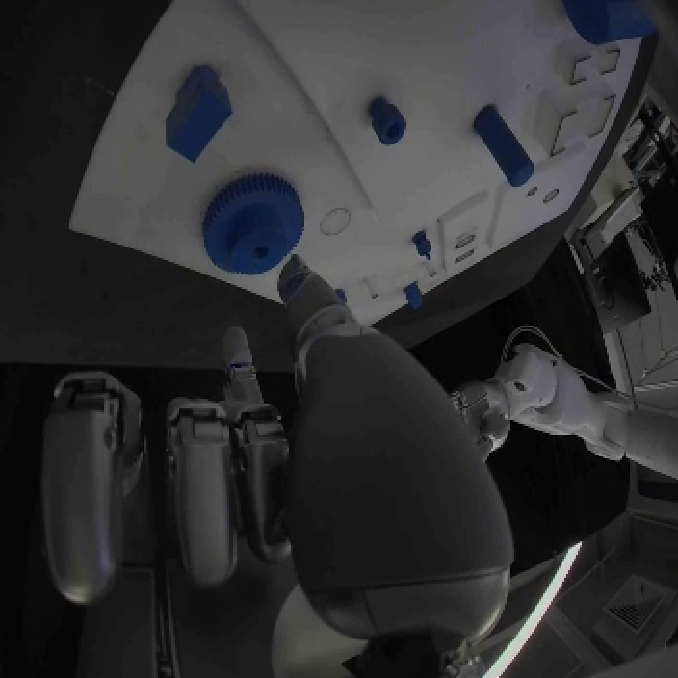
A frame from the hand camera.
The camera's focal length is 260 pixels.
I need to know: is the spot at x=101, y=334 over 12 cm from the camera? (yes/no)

Yes.

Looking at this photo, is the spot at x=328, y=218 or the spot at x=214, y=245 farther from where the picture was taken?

spot at x=328, y=218

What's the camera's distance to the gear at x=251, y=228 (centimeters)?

12.7

